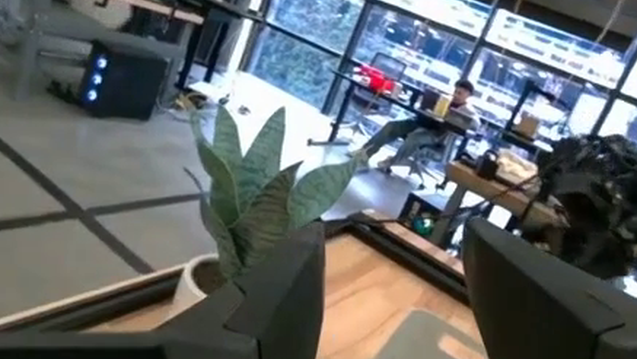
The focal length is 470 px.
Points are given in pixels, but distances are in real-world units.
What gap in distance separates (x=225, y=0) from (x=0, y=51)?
5.303ft

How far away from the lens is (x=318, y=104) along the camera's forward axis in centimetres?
502.7

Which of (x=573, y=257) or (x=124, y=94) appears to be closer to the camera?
(x=573, y=257)

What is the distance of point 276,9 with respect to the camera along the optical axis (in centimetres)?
513.3

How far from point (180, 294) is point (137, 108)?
316.2cm

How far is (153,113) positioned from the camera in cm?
363.9

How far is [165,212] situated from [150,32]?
167.1 cm

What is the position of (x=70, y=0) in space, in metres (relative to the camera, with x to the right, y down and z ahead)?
(-1.600, -1.158, 3.092)

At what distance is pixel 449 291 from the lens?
0.807 m

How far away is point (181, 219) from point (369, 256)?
5.656 feet

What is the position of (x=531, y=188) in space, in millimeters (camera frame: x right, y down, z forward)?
(921, 40, 1990)

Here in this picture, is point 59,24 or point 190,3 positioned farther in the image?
point 190,3

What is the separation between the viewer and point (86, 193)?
227.0 cm

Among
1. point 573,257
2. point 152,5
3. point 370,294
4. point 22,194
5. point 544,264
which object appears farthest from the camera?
point 152,5

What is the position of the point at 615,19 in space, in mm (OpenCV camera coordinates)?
(2594, -1393, 3877)

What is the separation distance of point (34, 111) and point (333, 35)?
2966 mm

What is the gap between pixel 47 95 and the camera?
124.38 inches

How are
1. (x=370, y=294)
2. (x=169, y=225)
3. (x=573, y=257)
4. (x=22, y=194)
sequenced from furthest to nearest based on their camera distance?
1. (x=169, y=225)
2. (x=22, y=194)
3. (x=370, y=294)
4. (x=573, y=257)

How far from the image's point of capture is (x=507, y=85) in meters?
4.276

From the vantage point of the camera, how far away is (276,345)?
65mm

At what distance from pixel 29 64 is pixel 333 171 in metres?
3.045

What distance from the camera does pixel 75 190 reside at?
2.245 meters
